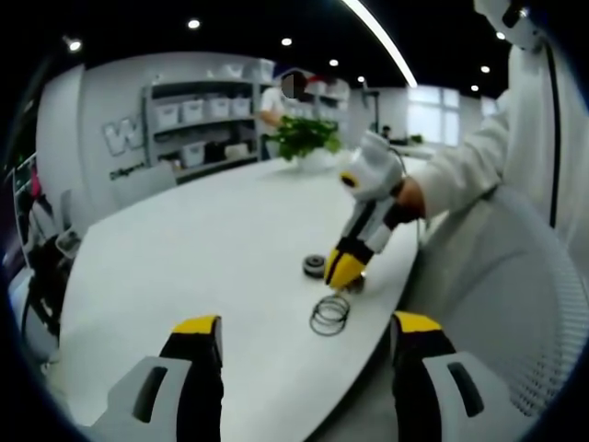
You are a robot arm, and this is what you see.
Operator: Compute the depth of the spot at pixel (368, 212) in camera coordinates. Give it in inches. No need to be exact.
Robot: 10 inches
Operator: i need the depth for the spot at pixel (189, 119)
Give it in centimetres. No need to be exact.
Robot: 166 centimetres
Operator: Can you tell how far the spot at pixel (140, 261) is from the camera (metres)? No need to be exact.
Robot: 0.34 metres
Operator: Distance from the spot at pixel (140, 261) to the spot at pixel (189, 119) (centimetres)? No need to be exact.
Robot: 202 centimetres
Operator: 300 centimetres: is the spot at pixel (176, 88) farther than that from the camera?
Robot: nope
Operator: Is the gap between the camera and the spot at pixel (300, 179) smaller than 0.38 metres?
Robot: nope
